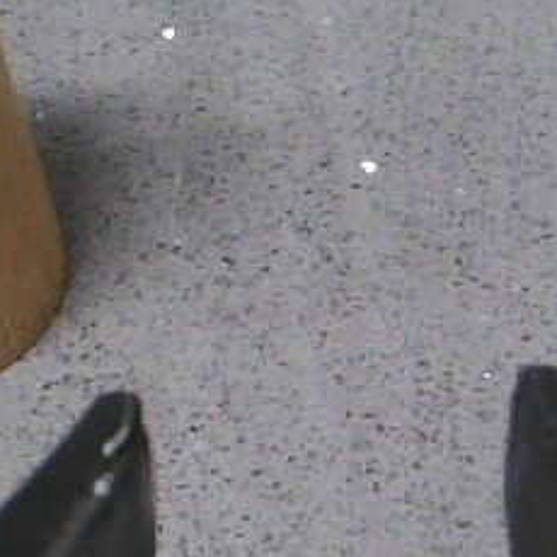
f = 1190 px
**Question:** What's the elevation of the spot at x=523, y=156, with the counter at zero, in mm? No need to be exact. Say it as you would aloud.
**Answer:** Zero millimetres.

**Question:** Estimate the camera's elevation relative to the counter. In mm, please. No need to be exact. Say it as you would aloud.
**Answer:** Two hundred ninety-five millimetres.

